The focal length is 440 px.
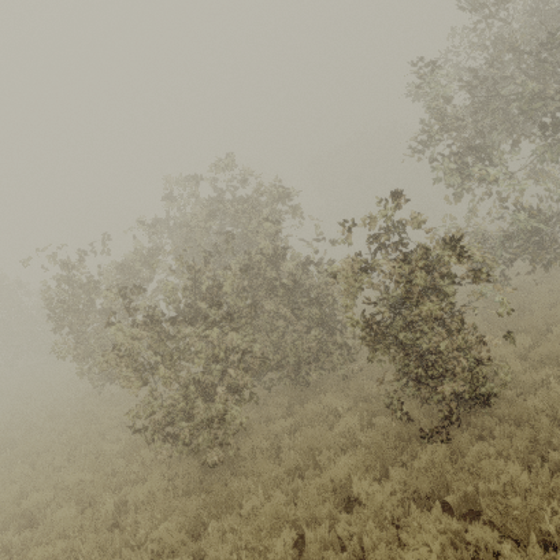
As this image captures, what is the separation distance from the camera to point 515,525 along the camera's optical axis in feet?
19.3

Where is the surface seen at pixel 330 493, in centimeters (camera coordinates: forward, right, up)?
(731, 75, -318)

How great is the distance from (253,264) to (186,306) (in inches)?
90.4

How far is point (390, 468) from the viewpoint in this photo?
7676mm

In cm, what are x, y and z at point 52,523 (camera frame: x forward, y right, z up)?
(873, -426, -444)

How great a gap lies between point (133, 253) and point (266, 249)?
5.49 metres

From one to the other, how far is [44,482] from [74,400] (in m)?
7.88

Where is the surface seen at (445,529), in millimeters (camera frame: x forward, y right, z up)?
(6205, 2082, -3084)

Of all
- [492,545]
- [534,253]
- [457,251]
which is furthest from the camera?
[534,253]

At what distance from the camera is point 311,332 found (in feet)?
35.4

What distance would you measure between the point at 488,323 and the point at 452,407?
23.9ft

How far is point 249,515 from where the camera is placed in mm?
7485

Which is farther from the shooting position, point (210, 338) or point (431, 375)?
point (210, 338)

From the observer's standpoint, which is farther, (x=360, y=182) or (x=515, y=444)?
(x=360, y=182)

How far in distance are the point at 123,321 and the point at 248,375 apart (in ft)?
23.3

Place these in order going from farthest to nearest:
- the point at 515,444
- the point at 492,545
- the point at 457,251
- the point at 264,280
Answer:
1. the point at 264,280
2. the point at 515,444
3. the point at 457,251
4. the point at 492,545

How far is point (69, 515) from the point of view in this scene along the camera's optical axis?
868 cm

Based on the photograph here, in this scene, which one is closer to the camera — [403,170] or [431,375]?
[431,375]

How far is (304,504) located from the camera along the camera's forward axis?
7053 millimetres

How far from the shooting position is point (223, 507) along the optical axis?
288 inches

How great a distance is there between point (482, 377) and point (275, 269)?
18.3 feet
